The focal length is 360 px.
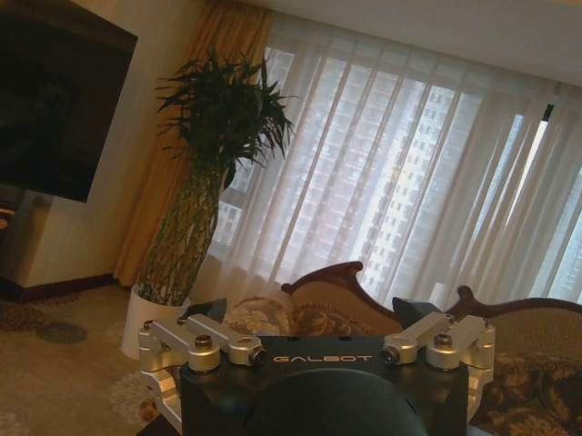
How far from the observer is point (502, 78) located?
7.535 ft

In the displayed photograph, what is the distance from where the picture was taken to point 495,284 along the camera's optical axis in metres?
2.294

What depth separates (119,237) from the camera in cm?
260.7

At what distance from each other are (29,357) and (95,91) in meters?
1.292

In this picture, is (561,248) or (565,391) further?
(561,248)

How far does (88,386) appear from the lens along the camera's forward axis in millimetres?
1559

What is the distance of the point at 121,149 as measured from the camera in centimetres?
232.1

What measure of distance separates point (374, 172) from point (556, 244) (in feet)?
4.029

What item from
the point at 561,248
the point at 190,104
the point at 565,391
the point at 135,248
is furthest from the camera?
the point at 135,248

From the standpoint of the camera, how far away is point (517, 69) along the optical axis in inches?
80.21

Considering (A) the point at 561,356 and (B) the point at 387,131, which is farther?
(B) the point at 387,131

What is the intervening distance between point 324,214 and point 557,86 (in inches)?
66.65

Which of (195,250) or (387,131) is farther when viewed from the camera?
(387,131)

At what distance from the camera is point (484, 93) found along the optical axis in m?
2.318

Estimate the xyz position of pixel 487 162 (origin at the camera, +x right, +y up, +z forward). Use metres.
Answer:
(1.283, 0.387, 2.315)

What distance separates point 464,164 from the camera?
2.340 m

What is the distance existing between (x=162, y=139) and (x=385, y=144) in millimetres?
1577

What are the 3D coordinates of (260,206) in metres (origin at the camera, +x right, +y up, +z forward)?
(-0.221, 0.109, 2.615)

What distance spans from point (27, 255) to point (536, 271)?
3067 mm

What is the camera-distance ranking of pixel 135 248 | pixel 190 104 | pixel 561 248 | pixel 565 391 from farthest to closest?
pixel 135 248 > pixel 561 248 > pixel 190 104 > pixel 565 391

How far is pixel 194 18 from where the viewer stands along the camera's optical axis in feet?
8.150

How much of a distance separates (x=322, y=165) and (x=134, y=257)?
1517 mm

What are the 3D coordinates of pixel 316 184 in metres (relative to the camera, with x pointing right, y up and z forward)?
(0.176, 0.258, 2.525)
